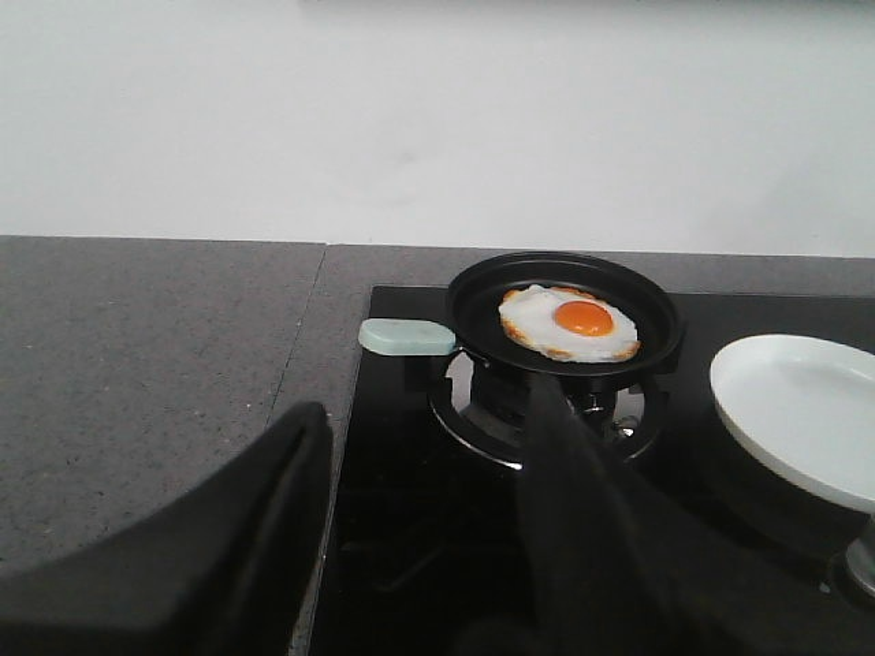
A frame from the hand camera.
Q1. Report the depth value at the white plate near (795,397). Roughly is fine.
A1. 53 cm

Q2. Which object, the pale green handle near (380,335) or the fried egg near (561,321), has more distance to the camera?
A2. The fried egg

Q3. What would the pale green handle near (380,335) measure tip to tip? Roughly is fine.
A3. 6 cm

